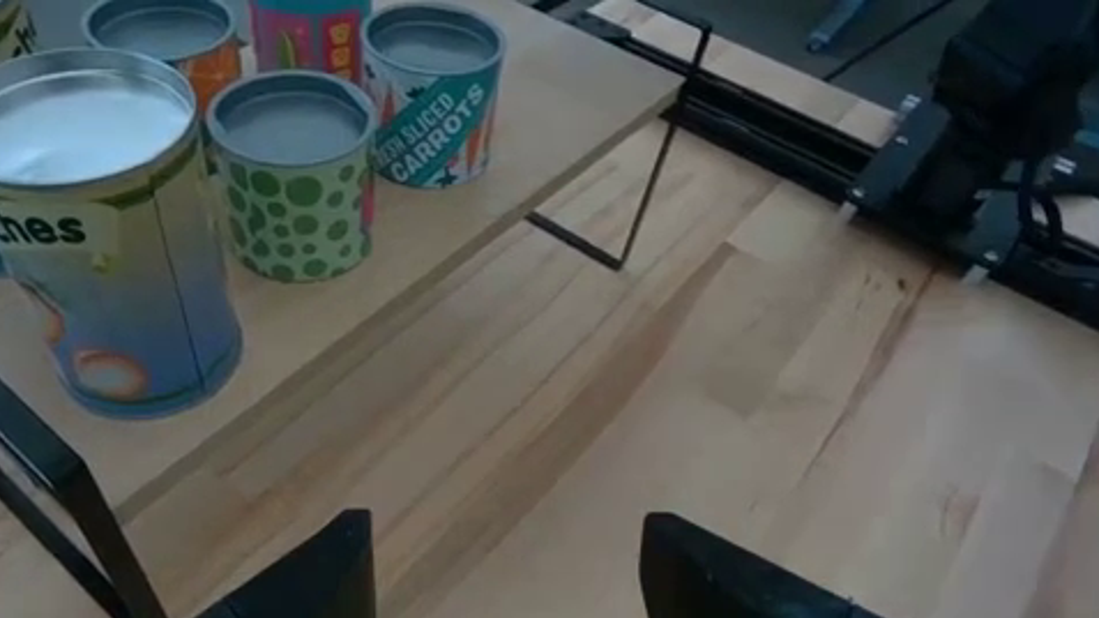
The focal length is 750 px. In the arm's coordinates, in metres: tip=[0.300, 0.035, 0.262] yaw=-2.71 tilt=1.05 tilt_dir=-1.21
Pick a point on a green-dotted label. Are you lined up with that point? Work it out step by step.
Green-dotted label: at (293, 187)
Spot straight below the gripper: below the image
Error right in the image: about -0.060 m
Error up in the image: about 0.182 m
Image right, in the arm's axes = (cos(yaw), sin(yaw)) = (cos(-2.71), sin(-2.71)) = (-0.908, -0.418)
Image up, in the arm's axes = (-sin(yaw), cos(yaw)) = (0.418, -0.908)
Move = error right * image right + error up * image up = -0.060 * (-0.908, -0.418) + 0.182 * (0.418, -0.908) = (0.131, -0.140) m
New position = tip + move = (0.300, 0.035) + (0.131, -0.140) = (0.431, -0.105) m
Length of the move = sqrt(0.131^2 + (-0.140)^2) = 0.192 m
Lined up (within 0.02 m)? 0.192 >= 0.02, so no
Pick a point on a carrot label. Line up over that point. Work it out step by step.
Carrot label: at (429, 93)
Spot straight below the gripper: below the image
Error right in the image: about -0.013 m
Error up in the image: about 0.254 m
Image right, in the arm's axes = (cos(yaw), sin(yaw)) = (cos(-2.71), sin(-2.71)) = (-0.908, -0.418)
Image up, in the arm's axes = (-sin(yaw), cos(yaw)) = (0.418, -0.908)
Move = error right * image right + error up * image up = -0.013 * (-0.908, -0.418) + 0.254 * (0.418, -0.908) = (0.118, -0.225) m
New position = tip + move = (0.300, 0.035) + (0.118, -0.225) = (0.418, -0.190) m
Length of the move = sqrt(0.118^2 + (-0.225)^2) = 0.254 m
Lined up to begin with (within 0.02 m)? 0.254 >= 0.02, so no
